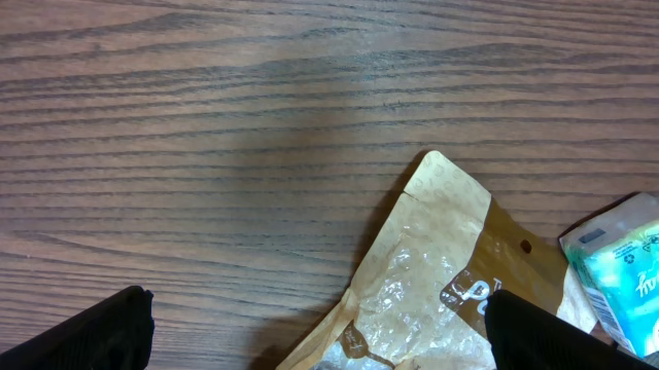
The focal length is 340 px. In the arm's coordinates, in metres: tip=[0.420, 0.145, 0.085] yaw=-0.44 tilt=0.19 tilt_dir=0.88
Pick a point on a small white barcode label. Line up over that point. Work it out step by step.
Small white barcode label: pixel (598, 299)
Where the gripper would land: (319, 207)
Error right in the image ~ 0.151 m
Error up in the image ~ -0.047 m
Image right, in the arm's axes = (cos(yaw), sin(yaw)) = (cos(-0.44), sin(-0.44)) = (0.905, -0.426)
Image up, in the arm's axes = (-sin(yaw), cos(yaw)) = (0.426, 0.905)
Move = error right * image right + error up * image up = 0.151 * (0.905, -0.426) + (-0.047) * (0.426, 0.905) = (0.117, -0.107) m
New position = tip + move = (0.420, 0.145) + (0.117, -0.107) = (0.537, 0.038) m
Distance to move = sqrt(0.117**2 + (-0.107)**2) = 0.159 m
Lined up already (within 0.02 m)? 0.159 >= 0.02, so no
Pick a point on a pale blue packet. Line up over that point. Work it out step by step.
Pale blue packet: pixel (610, 246)
Where the gripper would land: (319, 207)
Error right in the image ~ 0.143 m
Error up in the image ~ -0.013 m
Image right, in the arm's axes = (cos(yaw), sin(yaw)) = (cos(-0.44), sin(-0.44)) = (0.905, -0.426)
Image up, in the arm's axes = (-sin(yaw), cos(yaw)) = (0.426, 0.905)
Move = error right * image right + error up * image up = 0.143 * (0.905, -0.426) + (-0.013) * (0.426, 0.905) = (0.124, -0.073) m
New position = tip + move = (0.420, 0.145) + (0.124, -0.073) = (0.544, 0.072) m
Distance to move = sqrt(0.124**2 + (-0.073)**2) = 0.144 m
Lined up already (within 0.02 m)? 0.144 >= 0.02, so no
